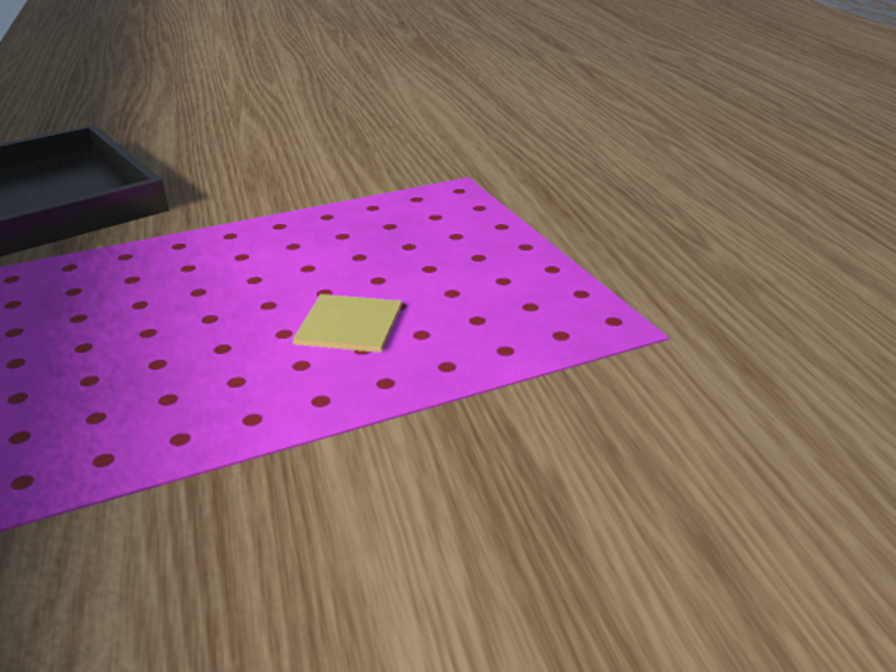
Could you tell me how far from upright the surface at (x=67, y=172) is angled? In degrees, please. 90
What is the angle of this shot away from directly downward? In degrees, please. 57
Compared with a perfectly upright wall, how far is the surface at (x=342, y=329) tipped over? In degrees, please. 90
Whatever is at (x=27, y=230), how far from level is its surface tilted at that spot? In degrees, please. 90
